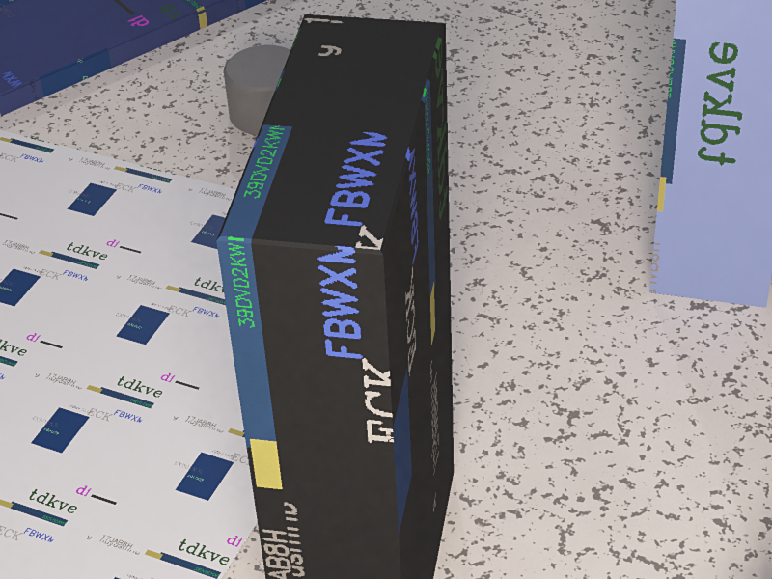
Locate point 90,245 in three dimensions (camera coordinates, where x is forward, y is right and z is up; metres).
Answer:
(0.629, -0.115, 0.017)

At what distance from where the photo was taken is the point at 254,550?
1.689 ft

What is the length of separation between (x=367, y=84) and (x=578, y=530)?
0.610 ft

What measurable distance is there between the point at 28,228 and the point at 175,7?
0.15 m

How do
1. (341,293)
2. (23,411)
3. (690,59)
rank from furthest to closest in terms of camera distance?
(23,411) > (690,59) > (341,293)

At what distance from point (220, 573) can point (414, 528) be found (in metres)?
0.09

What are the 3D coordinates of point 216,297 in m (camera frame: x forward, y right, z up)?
(0.604, -0.063, -0.003)

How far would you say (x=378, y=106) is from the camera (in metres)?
0.39

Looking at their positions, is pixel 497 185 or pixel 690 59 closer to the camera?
pixel 690 59

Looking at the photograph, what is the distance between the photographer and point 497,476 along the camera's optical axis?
21.01 inches

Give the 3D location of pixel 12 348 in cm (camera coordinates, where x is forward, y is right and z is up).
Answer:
(58.7, -13.6, -2.2)

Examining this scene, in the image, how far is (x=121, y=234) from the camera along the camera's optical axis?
2.078 feet

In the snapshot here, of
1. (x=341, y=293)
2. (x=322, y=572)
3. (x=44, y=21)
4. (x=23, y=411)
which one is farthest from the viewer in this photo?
(x=44, y=21)

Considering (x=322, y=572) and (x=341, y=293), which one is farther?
(x=322, y=572)

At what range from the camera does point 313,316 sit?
0.37 metres

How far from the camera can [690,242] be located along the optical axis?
576 millimetres

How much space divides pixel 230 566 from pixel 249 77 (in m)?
0.23

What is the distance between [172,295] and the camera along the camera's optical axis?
23.83 inches

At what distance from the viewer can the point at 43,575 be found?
0.51 m

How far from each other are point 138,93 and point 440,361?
11.27 inches

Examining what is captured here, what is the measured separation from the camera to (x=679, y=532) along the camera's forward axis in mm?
513

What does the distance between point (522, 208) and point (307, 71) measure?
246mm

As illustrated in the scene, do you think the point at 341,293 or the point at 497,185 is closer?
the point at 341,293
